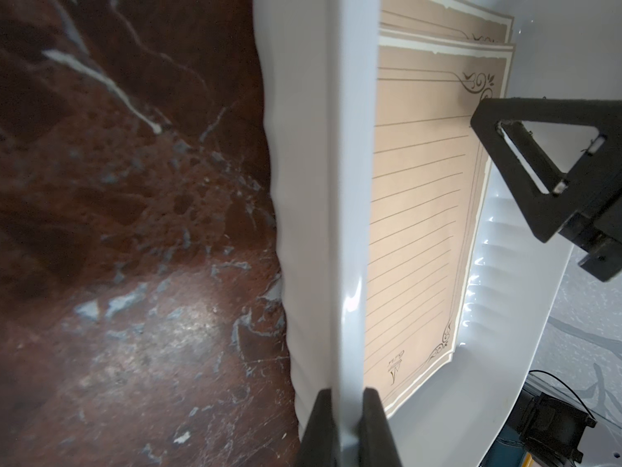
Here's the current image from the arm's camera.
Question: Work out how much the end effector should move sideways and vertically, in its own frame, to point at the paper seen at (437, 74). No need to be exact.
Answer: Aligning the claw with the paper seen at (437, 74) in the gripper's own frame takes 0.05 metres to the right and 0.10 metres up.

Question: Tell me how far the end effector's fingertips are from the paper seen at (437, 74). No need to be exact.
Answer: Measured from the fingertips, the paper seen at (437, 74) is 0.16 metres away.

